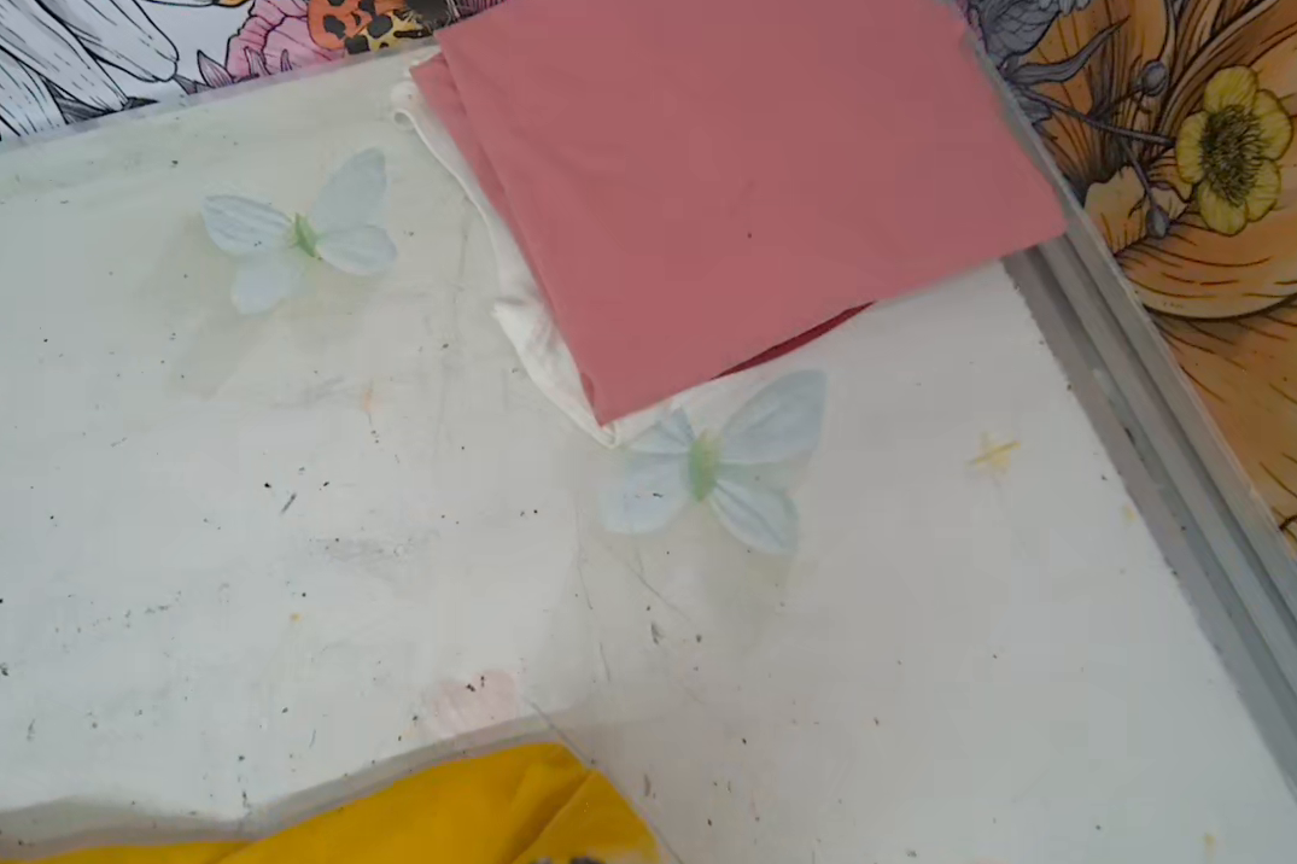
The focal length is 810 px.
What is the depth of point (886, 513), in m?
0.34
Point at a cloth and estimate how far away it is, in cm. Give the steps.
Position in the image: (726, 122)
Edges: (518, 244), (963, 30)
Apparent size = sqrt((963 - 518)^2 + (244 - 30)^2) = 494 px
True size ≈ 23.3 cm
Depth = focal length * true size / apparent size = 810 * 23.3 / 494 = 38.2 cm
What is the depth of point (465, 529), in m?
0.35
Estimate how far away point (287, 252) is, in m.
0.43
